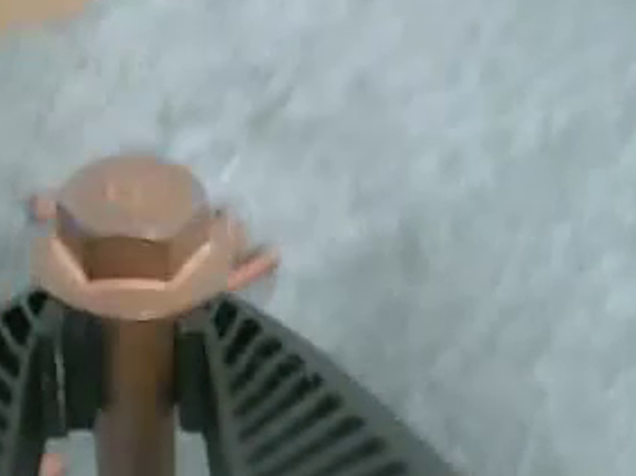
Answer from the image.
I need to know if the copper bolt at (122, 265) is closer than 2 inches to the camera.

no

Distance from camera: which is greater, the spot at pixel (98, 206) or the spot at pixel (355, 267)?

the spot at pixel (355, 267)

distance from camera to the spot at pixel (380, 181)?

14.4 inches

Along the viewing direction, how far away is the spot at pixel (596, 280)?

16.4 inches

Find the distance between the spot at pixel (104, 321) and the camera.

4.6 inches

Estimate the camera's range to the spot at pixel (190, 278).

4.7 inches

I need the actual distance from the copper bolt at (122, 265) to the spot at pixel (596, 280), not the on-screen one.

12.9 inches

Given 2 inches, is the spot at pixel (222, 438) nearer the camera than that?

no

